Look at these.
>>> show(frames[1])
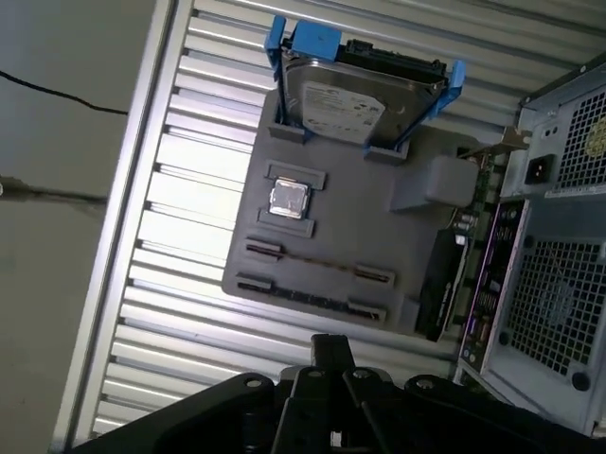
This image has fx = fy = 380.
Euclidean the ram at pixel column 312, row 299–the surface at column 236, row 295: 7.5 centimetres.
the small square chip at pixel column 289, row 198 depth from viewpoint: 35.2 centimetres.
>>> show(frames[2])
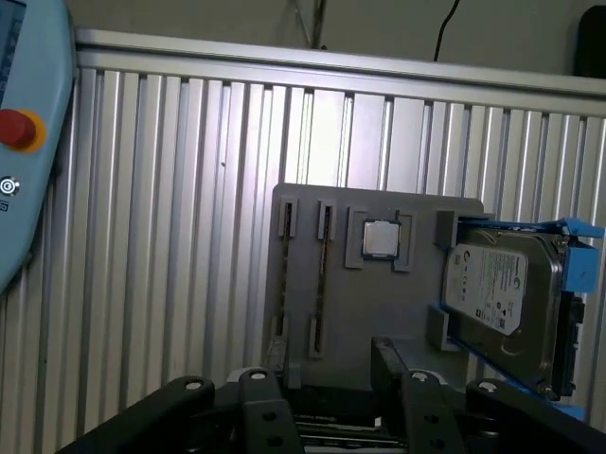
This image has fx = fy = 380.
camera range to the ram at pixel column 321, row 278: 35.6 centimetres.
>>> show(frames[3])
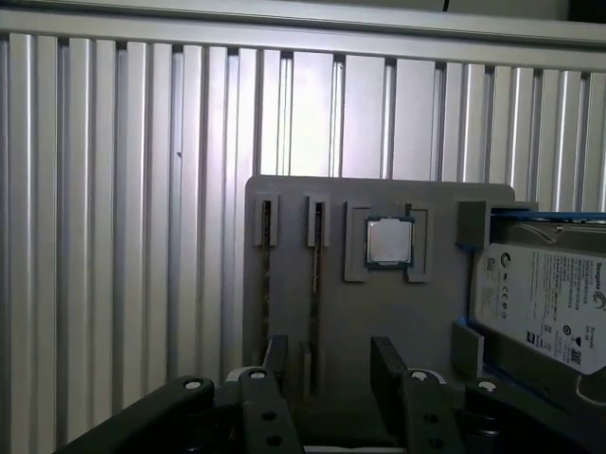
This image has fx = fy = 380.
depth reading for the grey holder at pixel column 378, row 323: 28.2 centimetres.
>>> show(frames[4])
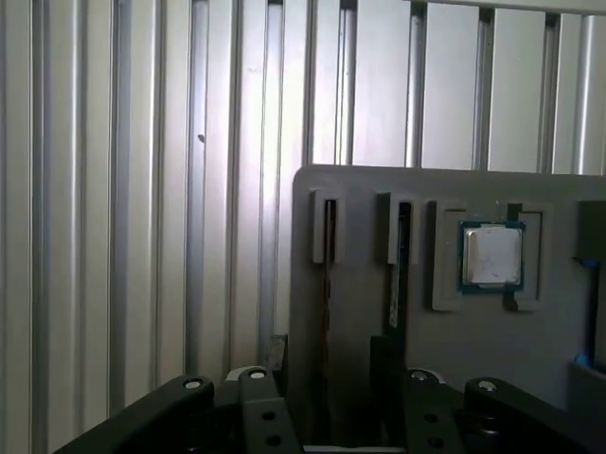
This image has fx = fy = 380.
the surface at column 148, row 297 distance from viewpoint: 20.1 centimetres.
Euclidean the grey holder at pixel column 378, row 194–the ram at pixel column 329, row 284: 5.4 centimetres.
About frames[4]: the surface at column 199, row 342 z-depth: 20.5 centimetres.
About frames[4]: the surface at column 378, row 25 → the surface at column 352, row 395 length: 20.3 centimetres.
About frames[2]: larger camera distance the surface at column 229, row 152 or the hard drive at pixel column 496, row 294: The surface at column 229, row 152.
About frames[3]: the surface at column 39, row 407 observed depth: 27.5 centimetres.
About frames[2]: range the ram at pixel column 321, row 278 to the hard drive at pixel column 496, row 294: 15.0 centimetres.
